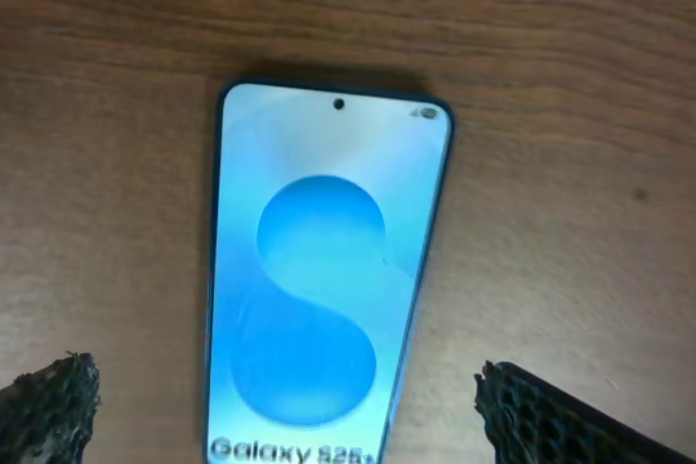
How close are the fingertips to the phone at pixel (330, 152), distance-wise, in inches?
2.9

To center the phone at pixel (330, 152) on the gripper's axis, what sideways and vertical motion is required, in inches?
0.5 to the right and 1.4 up

